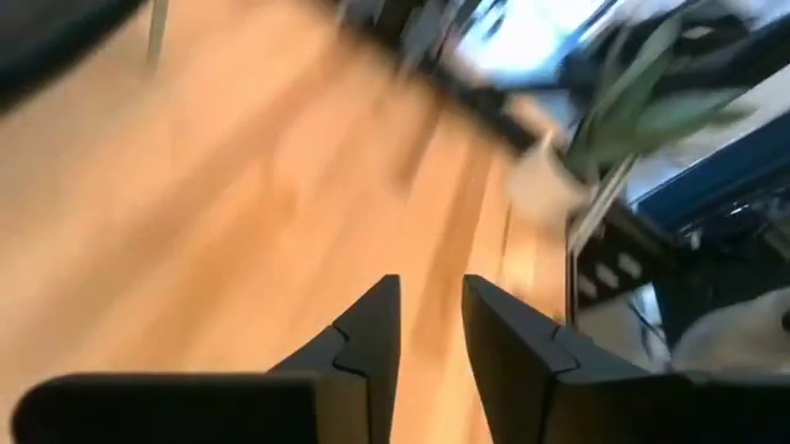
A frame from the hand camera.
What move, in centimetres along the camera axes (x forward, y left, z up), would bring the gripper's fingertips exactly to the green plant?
(30.8, -24.0, 12.8)
